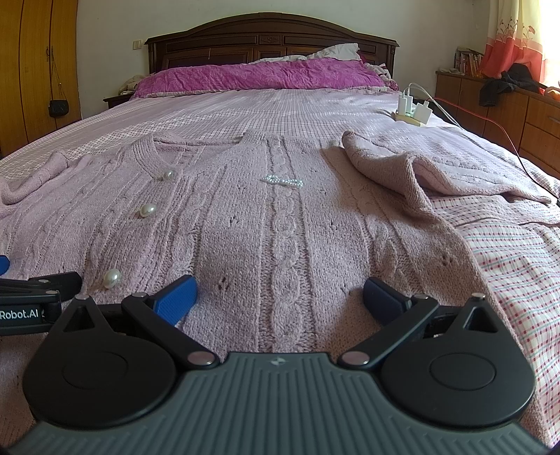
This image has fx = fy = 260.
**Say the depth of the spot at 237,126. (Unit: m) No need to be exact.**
about 0.46 m

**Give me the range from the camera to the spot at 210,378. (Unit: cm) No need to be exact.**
about 5 cm

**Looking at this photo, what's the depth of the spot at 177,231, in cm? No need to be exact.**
about 18 cm

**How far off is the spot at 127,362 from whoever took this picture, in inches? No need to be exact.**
about 2 in

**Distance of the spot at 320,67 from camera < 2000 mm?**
yes

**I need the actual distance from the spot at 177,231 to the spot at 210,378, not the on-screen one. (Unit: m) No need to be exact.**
about 0.14 m

